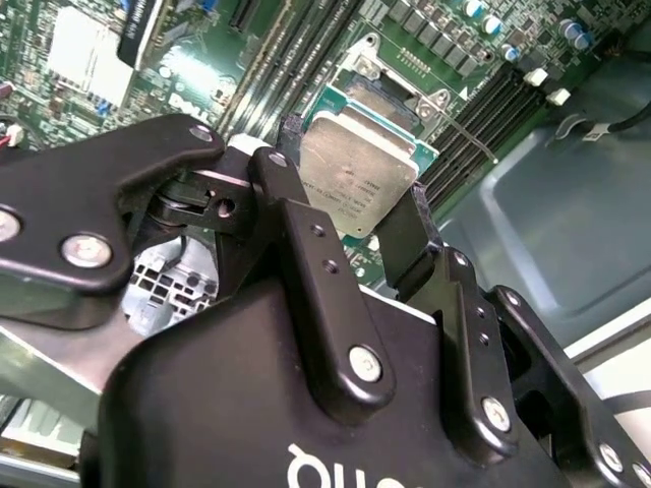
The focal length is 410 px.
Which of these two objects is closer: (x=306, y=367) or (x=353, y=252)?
(x=306, y=367)

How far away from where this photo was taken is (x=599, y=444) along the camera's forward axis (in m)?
0.086

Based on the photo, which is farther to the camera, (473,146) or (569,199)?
(473,146)

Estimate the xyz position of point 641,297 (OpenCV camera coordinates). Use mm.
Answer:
(118, 20, 148)

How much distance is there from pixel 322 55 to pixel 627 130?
0.545 ft

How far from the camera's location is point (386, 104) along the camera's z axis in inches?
9.75

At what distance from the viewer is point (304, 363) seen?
0.226 feet

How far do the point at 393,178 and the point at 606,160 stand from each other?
135mm

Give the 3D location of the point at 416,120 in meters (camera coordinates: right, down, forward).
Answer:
(0.059, -0.077, 0.254)

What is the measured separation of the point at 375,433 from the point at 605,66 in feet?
0.864

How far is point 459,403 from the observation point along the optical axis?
7.4cm

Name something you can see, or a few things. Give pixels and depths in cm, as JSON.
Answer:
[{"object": "cpu", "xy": [358, 168], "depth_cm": 14.4}]

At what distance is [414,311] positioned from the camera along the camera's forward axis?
101 mm

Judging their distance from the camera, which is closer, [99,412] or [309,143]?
[99,412]

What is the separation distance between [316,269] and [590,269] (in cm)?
15.7

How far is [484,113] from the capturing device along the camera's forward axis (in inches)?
9.92

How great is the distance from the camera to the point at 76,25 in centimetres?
22.2

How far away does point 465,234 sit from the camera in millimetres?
272
